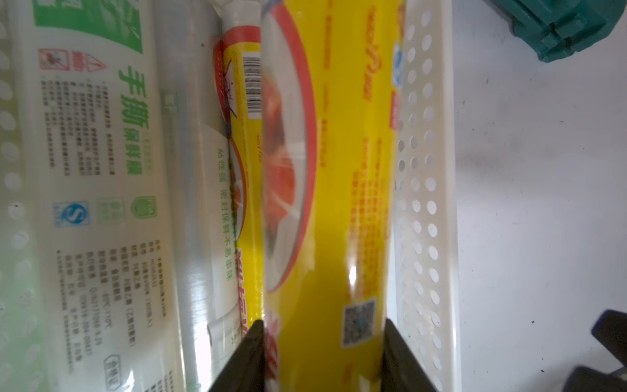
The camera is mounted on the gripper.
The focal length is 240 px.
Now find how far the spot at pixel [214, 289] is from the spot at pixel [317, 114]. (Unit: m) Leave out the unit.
0.133
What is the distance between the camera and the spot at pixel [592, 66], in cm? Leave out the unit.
28.7
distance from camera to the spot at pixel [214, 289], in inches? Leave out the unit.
6.0
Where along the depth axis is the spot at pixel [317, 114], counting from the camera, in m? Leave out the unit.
0.061
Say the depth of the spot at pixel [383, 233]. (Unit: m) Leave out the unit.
0.070
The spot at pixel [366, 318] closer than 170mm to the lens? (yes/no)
Yes.
